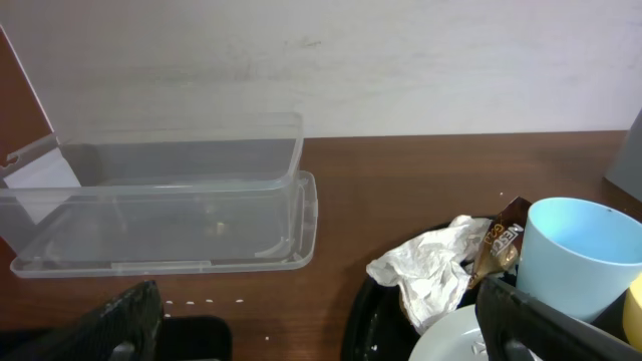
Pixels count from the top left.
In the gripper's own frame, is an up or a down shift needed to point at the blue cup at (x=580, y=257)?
Go down.
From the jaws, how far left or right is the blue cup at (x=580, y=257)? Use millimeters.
172 mm right, approximately.
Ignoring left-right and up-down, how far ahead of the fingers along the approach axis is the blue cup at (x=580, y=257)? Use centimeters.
I'd say 10.0 cm.
